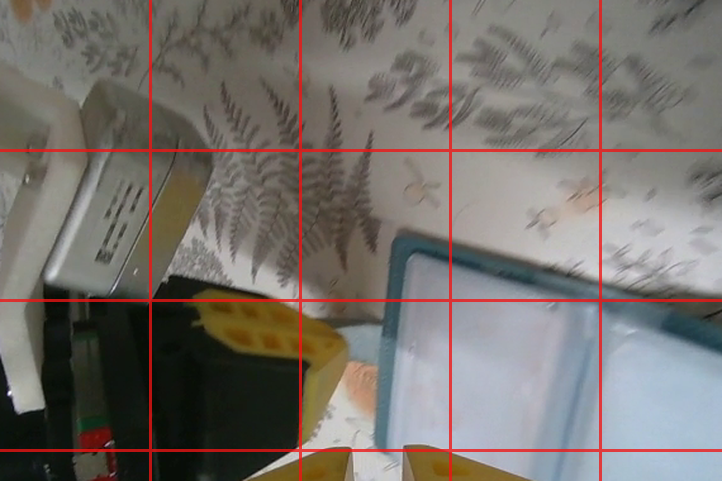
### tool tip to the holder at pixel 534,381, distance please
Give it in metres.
0.093 metres

